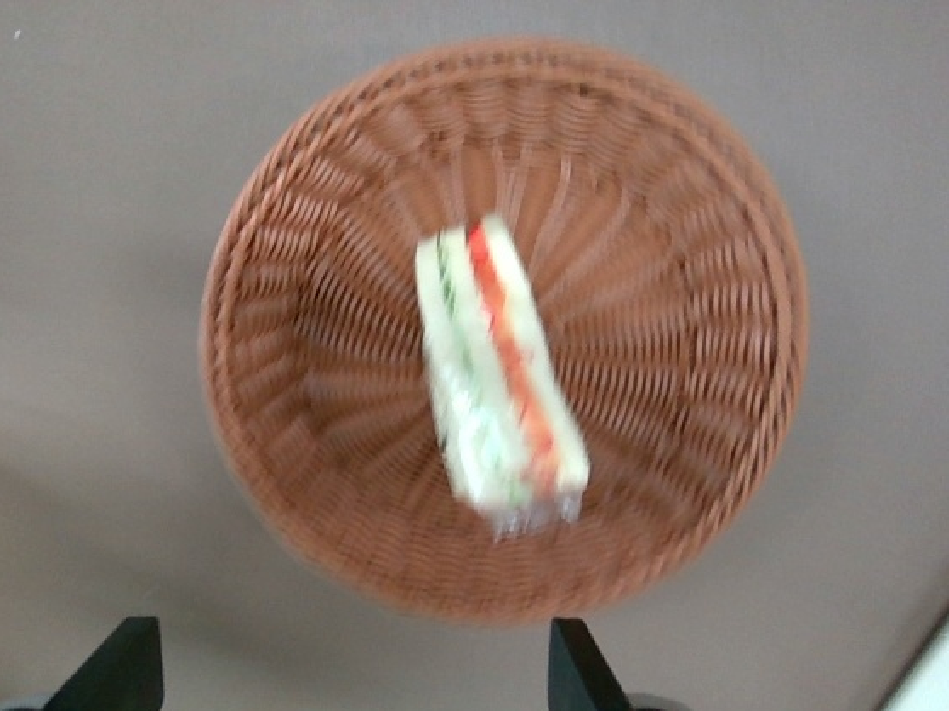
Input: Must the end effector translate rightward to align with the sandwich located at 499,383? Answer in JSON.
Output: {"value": true}
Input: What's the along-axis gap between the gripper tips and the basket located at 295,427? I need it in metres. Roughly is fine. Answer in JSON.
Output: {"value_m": 0.22}
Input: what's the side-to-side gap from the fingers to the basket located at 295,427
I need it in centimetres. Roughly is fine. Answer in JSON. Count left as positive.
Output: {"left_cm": 5}
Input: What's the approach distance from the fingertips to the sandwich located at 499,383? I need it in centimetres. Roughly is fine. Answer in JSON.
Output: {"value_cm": 12}
